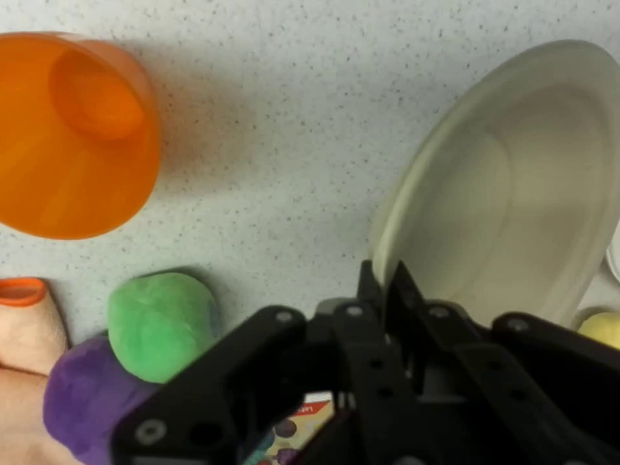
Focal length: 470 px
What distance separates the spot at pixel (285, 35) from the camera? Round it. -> about 9 in
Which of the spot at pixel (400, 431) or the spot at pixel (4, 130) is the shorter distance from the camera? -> the spot at pixel (400, 431)
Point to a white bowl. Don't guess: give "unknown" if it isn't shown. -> (517, 186)
